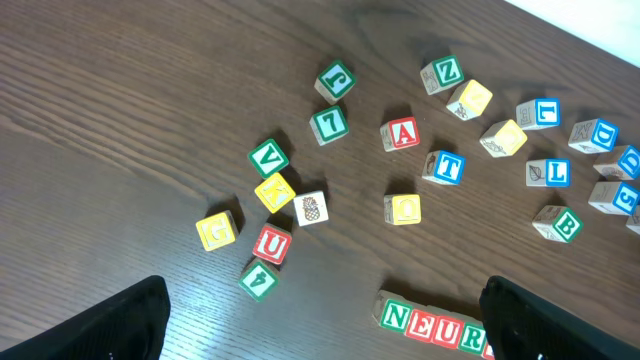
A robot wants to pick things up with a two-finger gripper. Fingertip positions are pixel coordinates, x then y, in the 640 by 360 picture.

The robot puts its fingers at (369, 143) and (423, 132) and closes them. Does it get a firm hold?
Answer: Yes

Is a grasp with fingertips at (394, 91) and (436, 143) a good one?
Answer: No

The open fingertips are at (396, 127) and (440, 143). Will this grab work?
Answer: No

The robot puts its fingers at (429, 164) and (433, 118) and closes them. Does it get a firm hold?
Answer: No

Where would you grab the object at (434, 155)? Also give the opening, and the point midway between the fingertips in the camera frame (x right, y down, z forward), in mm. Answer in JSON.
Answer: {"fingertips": [[428, 200], [446, 138]], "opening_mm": 74, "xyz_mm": [130, -13, 367]}

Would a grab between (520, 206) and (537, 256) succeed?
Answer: No

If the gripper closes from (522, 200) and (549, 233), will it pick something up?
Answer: No

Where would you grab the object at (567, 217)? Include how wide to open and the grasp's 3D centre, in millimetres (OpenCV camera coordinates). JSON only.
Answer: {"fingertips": [[546, 195], [563, 245]], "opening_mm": 64, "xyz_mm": [278, 48, 385]}

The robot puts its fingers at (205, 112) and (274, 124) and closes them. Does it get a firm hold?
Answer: No

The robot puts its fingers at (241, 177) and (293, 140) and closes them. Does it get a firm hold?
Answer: Yes

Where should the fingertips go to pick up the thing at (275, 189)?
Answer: [[260, 212], [295, 177]]

